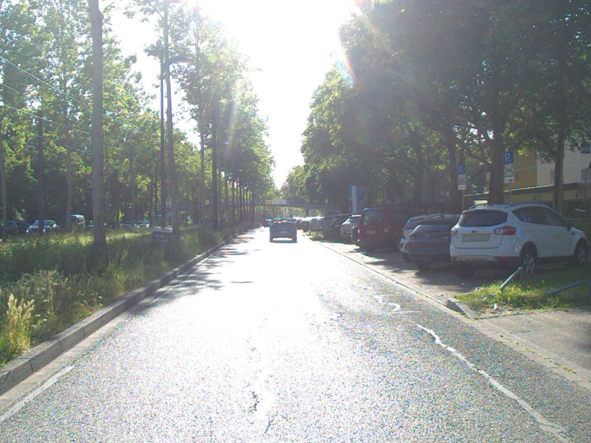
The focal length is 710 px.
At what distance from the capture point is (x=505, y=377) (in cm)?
688

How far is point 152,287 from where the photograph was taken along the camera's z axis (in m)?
14.1

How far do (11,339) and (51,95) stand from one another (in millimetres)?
45714

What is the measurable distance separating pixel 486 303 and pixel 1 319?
302 inches

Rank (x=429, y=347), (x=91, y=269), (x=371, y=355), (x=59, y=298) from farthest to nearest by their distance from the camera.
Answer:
(x=91, y=269) → (x=59, y=298) → (x=429, y=347) → (x=371, y=355)

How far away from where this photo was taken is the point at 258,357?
792cm

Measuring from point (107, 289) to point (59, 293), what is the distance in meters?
2.56

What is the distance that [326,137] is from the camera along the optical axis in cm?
6175

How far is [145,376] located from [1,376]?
129 centimetres

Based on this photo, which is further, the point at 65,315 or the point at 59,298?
the point at 59,298

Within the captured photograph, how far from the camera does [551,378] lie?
7.02 meters

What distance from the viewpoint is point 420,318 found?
432 inches

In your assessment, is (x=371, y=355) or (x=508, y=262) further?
(x=508, y=262)

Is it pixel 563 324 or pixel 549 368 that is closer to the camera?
pixel 549 368

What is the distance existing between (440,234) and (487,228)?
119 inches

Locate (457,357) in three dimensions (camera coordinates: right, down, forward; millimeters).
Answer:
(1808, 1446, 7920)

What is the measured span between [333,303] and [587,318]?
4314 millimetres

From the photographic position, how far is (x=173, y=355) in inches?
306

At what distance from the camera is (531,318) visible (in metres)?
10.6

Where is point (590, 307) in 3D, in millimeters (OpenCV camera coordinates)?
(4478, 1240, 10817)

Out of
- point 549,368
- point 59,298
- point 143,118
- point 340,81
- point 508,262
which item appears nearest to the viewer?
point 549,368

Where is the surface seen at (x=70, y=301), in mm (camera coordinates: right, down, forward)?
(-3390, 1148, 10587)

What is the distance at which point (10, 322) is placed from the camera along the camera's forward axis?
7582 mm
